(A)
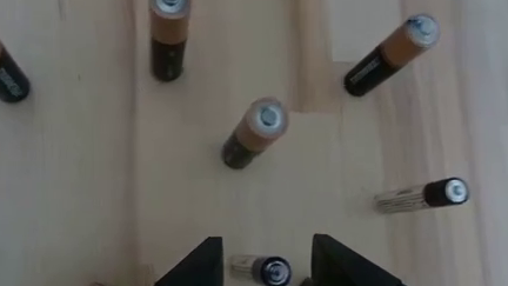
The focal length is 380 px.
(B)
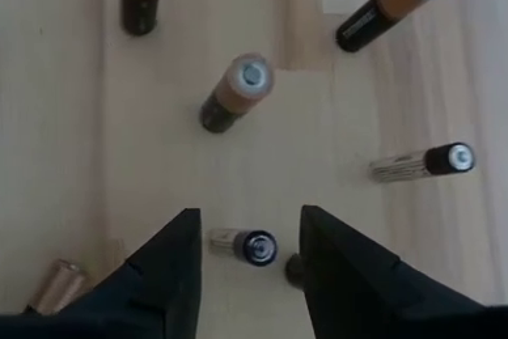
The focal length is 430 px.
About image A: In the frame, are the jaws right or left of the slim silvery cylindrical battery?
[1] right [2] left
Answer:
2
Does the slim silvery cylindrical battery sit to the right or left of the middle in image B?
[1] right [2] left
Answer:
1
